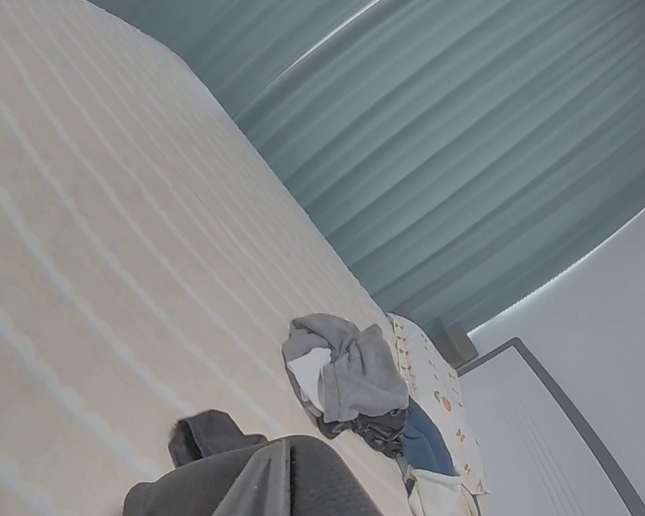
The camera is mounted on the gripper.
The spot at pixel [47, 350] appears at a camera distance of 20.6 cm.
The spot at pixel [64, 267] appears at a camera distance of 26.5 cm.
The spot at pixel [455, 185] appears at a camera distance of 159.2 cm.
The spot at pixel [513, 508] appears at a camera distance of 73.6 cm.
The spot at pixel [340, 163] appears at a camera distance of 163.0 cm.
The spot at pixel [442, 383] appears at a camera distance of 108.1 cm.
